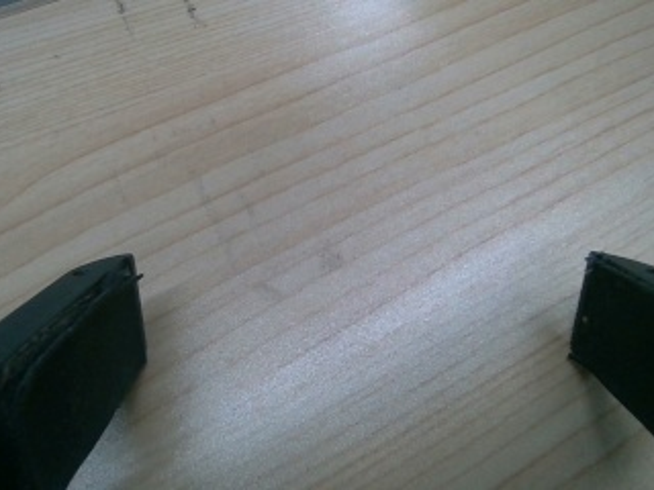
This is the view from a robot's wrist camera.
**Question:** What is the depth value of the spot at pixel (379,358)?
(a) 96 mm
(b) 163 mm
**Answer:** (a) 96 mm

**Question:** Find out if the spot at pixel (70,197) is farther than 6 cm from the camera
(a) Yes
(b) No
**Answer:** (a) Yes

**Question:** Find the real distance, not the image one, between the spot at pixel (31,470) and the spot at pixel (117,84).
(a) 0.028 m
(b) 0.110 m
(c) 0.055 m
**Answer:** (b) 0.110 m

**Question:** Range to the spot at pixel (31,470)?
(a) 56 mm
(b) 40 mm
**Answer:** (a) 56 mm

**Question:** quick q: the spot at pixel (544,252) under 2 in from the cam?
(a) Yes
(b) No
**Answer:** (b) No

